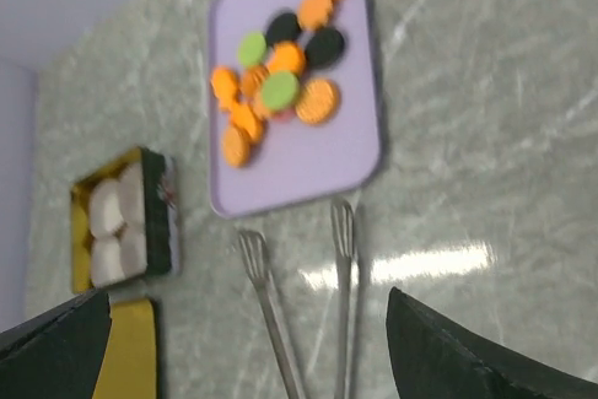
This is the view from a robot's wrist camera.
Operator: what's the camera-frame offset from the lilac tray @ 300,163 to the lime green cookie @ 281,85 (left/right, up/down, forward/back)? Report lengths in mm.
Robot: 20 to the left, 81 up, 7 back
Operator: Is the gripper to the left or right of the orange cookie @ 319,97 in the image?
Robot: left
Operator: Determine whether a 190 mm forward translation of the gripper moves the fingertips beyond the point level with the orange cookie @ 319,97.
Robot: no
